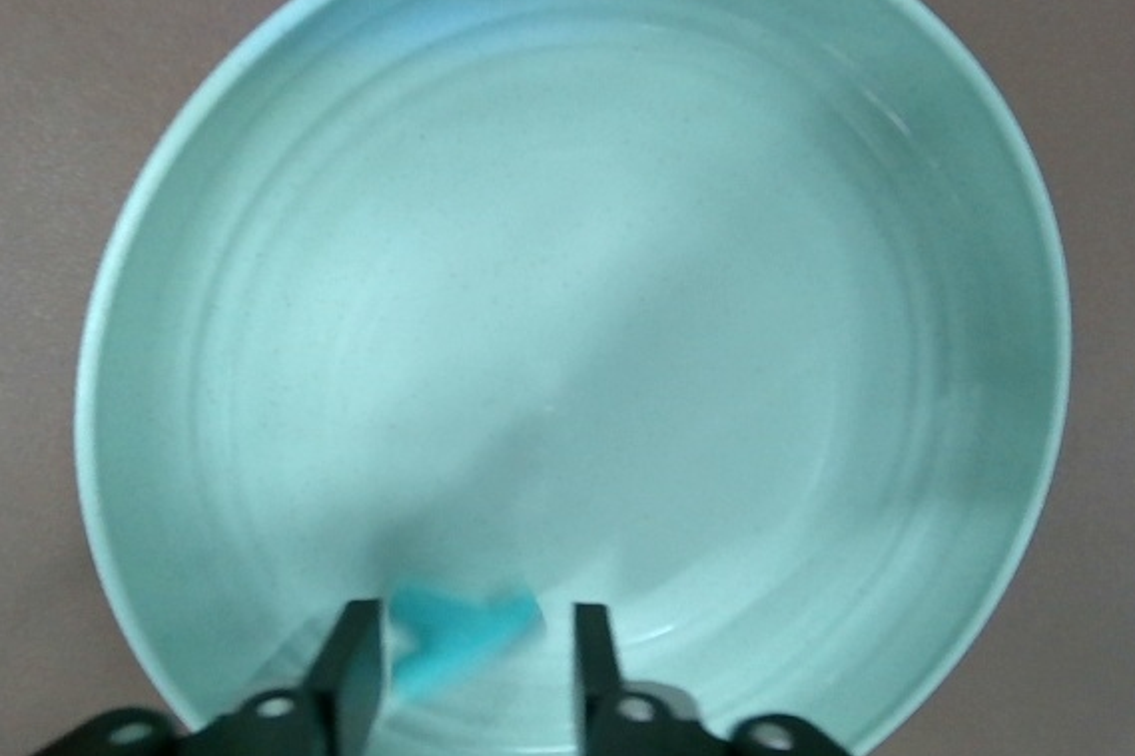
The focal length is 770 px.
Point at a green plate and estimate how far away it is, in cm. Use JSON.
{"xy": [727, 286], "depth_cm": 16.8}
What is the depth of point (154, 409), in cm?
14.2
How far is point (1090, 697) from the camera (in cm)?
22.3
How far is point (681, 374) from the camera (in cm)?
17.1
